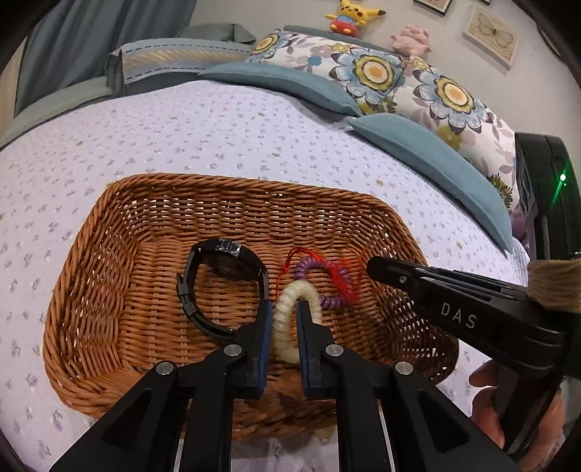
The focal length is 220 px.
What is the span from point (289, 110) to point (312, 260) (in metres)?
0.551

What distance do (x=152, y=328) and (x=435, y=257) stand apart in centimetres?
40.9

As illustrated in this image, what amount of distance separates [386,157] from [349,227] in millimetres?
426

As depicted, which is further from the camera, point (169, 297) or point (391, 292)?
point (391, 292)

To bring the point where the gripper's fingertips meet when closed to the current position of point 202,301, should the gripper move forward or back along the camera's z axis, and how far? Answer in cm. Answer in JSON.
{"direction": "forward", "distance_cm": 2.8}

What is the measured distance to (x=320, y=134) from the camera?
20.30 inches

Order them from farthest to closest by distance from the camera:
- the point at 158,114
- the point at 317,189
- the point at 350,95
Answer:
1. the point at 350,95
2. the point at 158,114
3. the point at 317,189

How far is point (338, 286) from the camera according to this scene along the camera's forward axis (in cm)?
19.1

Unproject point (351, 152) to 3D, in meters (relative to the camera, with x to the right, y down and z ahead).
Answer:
(0.158, -0.231, 0.489)

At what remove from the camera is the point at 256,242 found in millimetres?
219

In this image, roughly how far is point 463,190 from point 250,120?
0.602 m

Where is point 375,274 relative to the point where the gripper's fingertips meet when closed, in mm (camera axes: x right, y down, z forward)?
(68, -15, 30)

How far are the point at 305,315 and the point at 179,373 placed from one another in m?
0.063

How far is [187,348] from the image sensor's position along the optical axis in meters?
0.136

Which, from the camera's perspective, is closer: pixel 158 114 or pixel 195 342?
pixel 195 342

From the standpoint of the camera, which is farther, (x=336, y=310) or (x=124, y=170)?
(x=124, y=170)

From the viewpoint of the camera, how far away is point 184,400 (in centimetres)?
6.3

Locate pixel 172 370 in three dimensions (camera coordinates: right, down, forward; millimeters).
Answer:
(-41, 44, 65)

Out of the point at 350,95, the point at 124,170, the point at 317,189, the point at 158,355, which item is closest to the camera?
the point at 158,355

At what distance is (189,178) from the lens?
180 millimetres

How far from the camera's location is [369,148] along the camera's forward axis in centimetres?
53.7

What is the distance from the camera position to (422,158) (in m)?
0.497

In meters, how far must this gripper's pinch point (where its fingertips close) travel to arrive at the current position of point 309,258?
0.075

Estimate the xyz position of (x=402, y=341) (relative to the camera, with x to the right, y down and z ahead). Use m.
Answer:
(0.104, 0.083, 0.168)

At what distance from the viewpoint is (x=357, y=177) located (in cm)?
42.5

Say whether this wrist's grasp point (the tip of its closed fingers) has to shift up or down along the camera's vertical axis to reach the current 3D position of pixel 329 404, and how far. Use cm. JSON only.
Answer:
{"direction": "down", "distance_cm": 4.5}

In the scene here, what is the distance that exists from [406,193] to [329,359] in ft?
1.530
